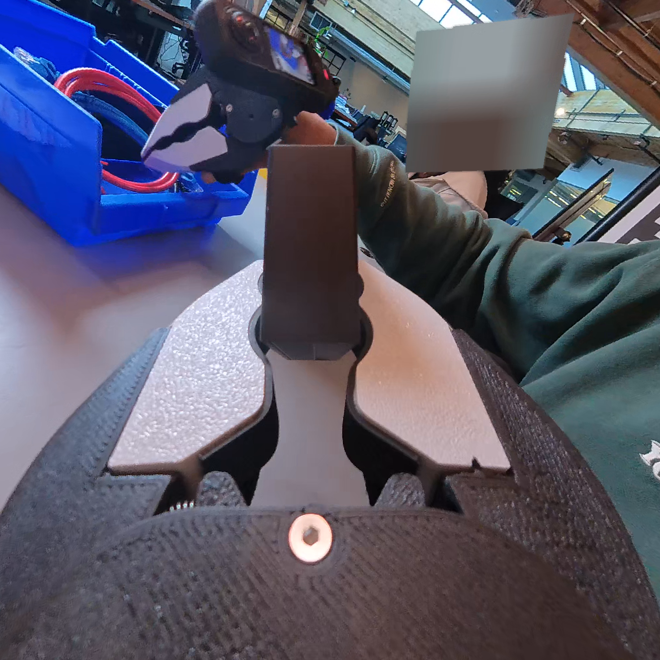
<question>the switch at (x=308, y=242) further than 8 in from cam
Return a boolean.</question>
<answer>false</answer>
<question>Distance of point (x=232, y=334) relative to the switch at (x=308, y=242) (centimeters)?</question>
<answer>The Euclidean distance from the switch at (x=308, y=242) to point (x=232, y=334) measures 3.0 cm.</answer>
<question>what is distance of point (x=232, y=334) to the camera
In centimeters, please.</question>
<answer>Point (x=232, y=334) lies at roughly 9.1 cm from the camera.</answer>
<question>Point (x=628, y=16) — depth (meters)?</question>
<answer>Point (x=628, y=16) appears at a camera distance of 3.548 m.</answer>
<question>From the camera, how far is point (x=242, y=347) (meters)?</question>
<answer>The range from the camera to point (x=242, y=347) is 0.088 m.</answer>
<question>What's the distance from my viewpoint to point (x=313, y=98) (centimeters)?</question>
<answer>The estimated depth of point (x=313, y=98) from the camera is 26.4 cm.</answer>
